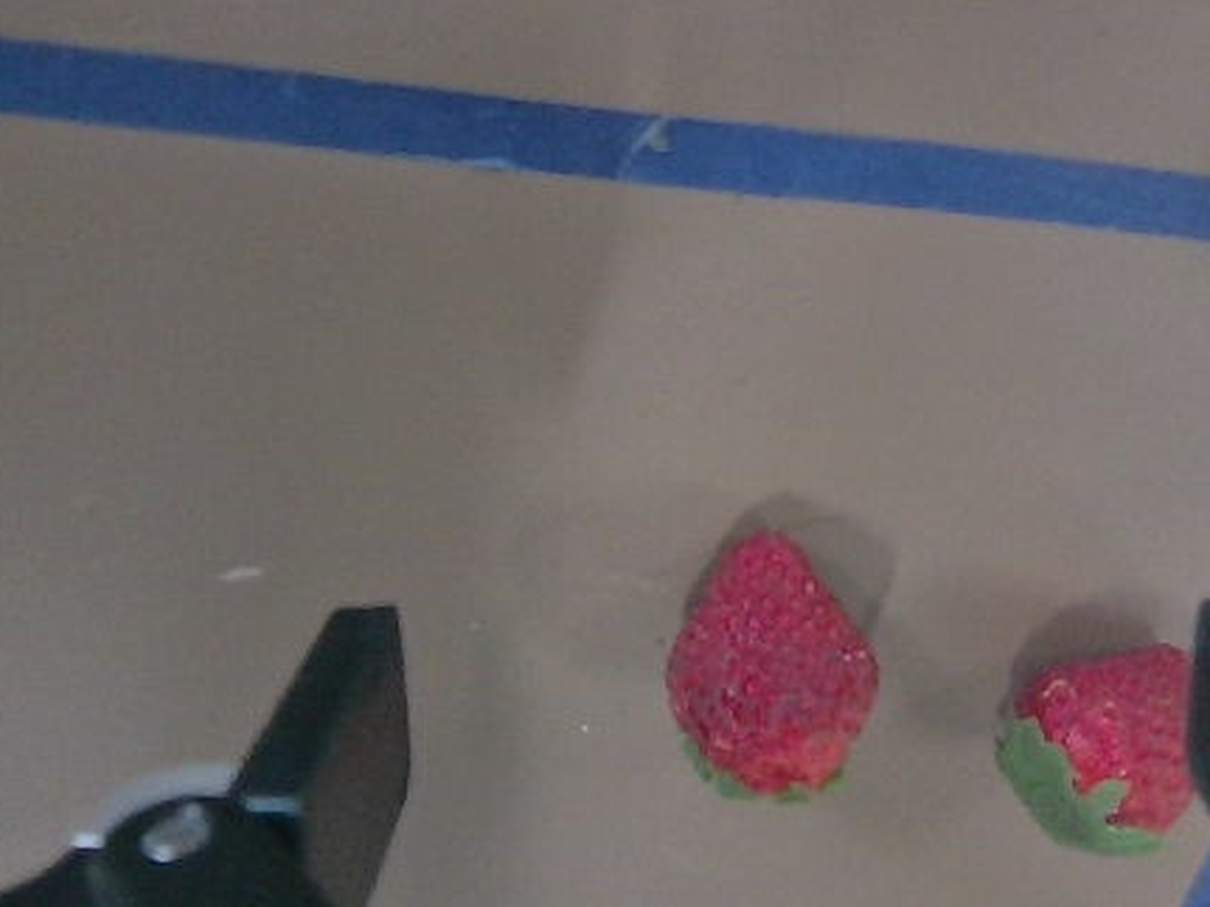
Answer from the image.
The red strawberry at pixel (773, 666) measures 0.029 metres across.
